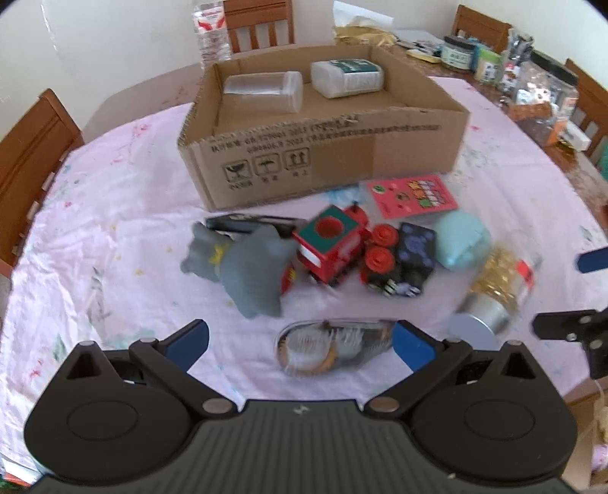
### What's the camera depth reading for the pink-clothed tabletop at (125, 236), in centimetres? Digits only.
23.7

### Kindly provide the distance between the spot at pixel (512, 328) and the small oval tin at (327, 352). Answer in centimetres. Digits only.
15.0

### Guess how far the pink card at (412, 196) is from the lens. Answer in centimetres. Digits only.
23.1

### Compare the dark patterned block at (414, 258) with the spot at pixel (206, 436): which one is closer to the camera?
spot at pixel (206, 436)

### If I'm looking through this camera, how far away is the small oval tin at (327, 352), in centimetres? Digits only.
14.1

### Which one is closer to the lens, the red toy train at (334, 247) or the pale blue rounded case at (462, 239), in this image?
red toy train

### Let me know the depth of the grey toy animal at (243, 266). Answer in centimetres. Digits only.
16.9

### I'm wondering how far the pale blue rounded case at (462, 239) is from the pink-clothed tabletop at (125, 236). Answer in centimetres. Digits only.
29.6

